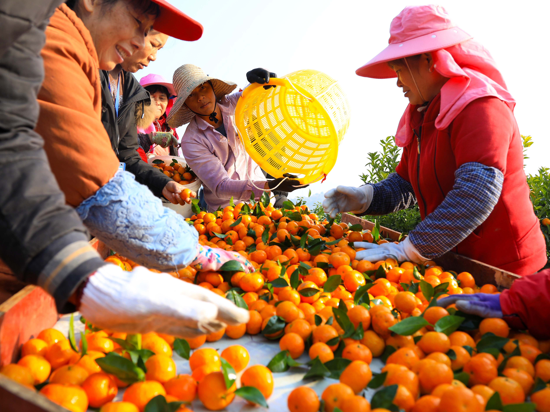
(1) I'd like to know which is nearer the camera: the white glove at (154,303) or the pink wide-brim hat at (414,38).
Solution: the white glove
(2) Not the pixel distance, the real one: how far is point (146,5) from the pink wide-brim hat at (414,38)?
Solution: 0.76 m
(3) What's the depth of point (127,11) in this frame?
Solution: 1.24 m
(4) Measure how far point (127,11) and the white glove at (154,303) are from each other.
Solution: 0.84 m
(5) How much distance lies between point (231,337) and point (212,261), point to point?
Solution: 0.22 m
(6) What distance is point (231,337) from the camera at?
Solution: 1.02 m
